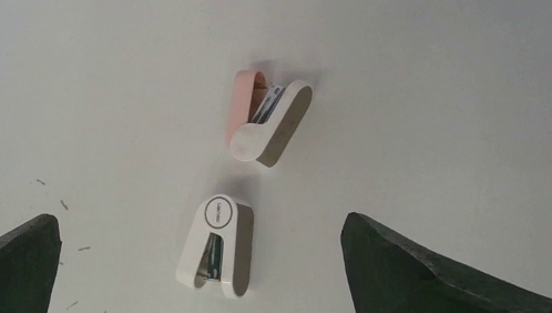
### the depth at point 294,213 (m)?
0.316 m

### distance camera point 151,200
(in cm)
35.7 cm

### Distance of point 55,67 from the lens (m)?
0.429 m

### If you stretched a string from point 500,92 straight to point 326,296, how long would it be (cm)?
15.5 cm

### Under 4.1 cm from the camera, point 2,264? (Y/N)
N

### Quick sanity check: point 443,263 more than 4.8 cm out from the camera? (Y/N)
Y

